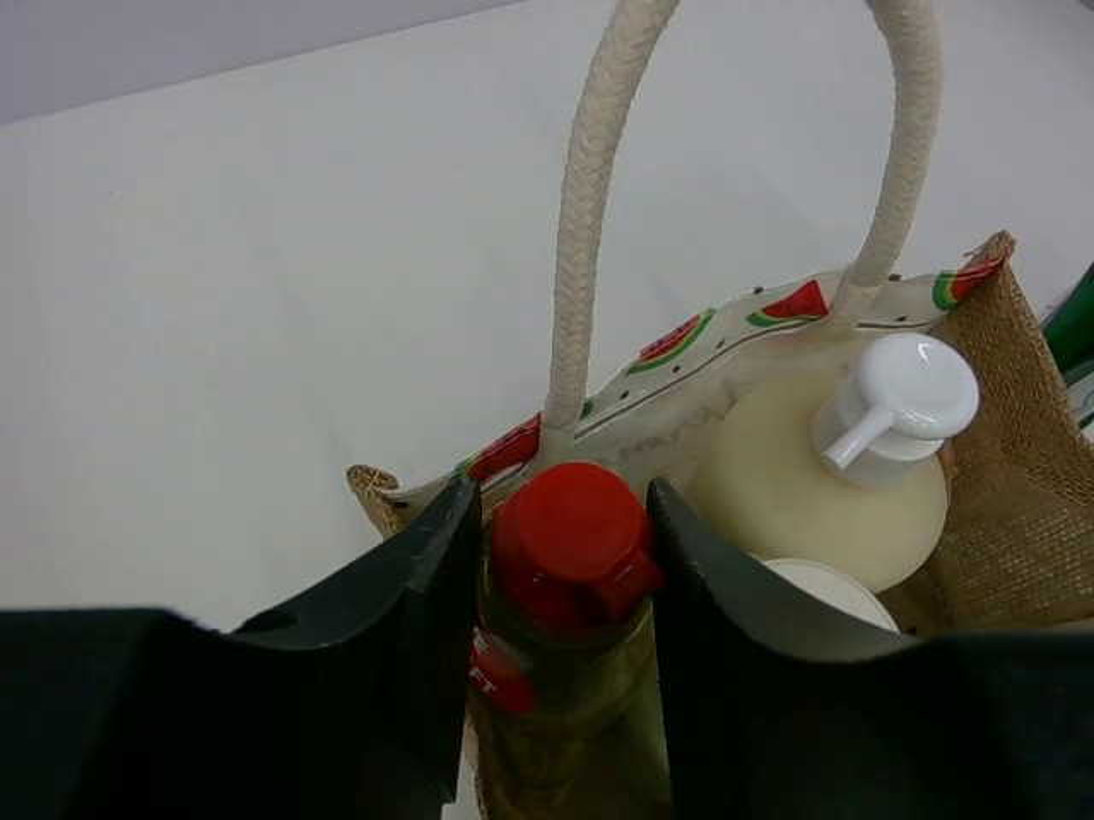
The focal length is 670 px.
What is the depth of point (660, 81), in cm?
48.6
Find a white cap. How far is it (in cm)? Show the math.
Pixel: (910, 393)
Edge pixels: (853, 370), (934, 451)
Span in pixels = √((934 − 853)² + (451 − 370)²) = 115 px
Physical span ≈ 3.0 cm
Distance from the camera = focal length × physical span ÷ span in pixels = 670 × 3.0 ÷ 115 = 17.5 cm
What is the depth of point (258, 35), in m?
0.46
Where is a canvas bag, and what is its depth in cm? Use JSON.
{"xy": [1012, 562], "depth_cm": 23.1}
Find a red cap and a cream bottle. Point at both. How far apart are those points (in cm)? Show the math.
Red cap: pixel (575, 568), depth ≈ 11.1 cm
Cream bottle: pixel (773, 482), depth ≈ 20.1 cm
Gap across the image ≈ 6.3 cm
Depth gap = 20.1 − 11.1 = 9.0 cm
Straight-line distance = √(gap across the image² + depth gap²) = √(6.3² + 9.0²) = 11.0 cm
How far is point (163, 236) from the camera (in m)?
0.40
